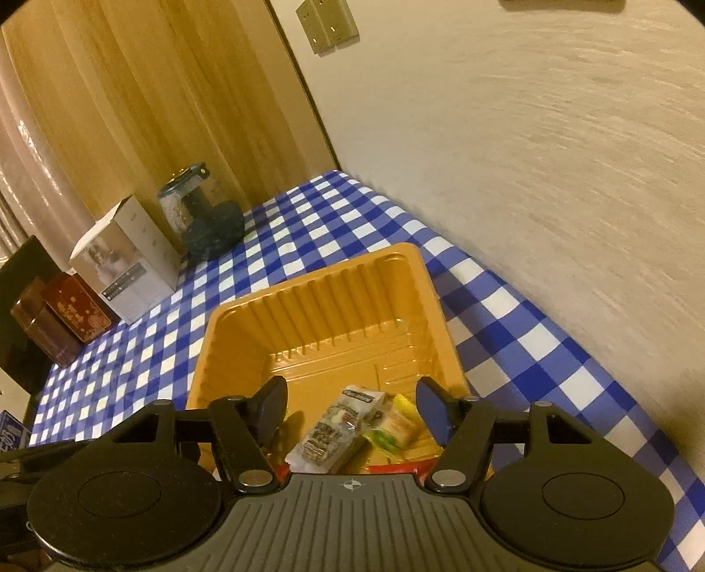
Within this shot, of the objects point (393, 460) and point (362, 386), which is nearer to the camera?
point (393, 460)

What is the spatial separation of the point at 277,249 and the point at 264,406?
0.420m

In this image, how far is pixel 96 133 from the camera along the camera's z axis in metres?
0.423

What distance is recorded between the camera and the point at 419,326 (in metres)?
0.253

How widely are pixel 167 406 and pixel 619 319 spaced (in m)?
0.250

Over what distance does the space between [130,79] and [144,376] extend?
1.746 feet

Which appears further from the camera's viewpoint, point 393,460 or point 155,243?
point 155,243

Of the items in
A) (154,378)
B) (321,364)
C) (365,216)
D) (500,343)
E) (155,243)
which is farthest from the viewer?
(155,243)

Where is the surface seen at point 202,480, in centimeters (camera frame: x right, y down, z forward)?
(-2.9, 3.4, 5.3)

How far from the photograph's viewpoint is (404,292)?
11.37 inches

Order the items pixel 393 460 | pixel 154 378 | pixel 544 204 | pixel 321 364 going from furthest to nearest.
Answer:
pixel 154 378
pixel 321 364
pixel 393 460
pixel 544 204

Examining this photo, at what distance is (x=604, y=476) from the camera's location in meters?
0.047

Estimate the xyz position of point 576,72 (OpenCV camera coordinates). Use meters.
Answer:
(0.116, -0.119, 0.107)

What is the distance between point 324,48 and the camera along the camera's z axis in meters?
0.358

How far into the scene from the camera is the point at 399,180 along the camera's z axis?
1.401 feet

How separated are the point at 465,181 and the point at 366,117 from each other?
205 millimetres

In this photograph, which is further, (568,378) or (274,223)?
(274,223)

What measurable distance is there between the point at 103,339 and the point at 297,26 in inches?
27.27

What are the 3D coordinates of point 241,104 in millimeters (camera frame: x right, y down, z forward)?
(-207, -380, 520)

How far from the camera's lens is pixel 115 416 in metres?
0.369

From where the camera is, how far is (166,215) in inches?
19.52

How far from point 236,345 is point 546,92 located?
0.331 meters

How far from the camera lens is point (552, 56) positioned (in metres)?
0.113
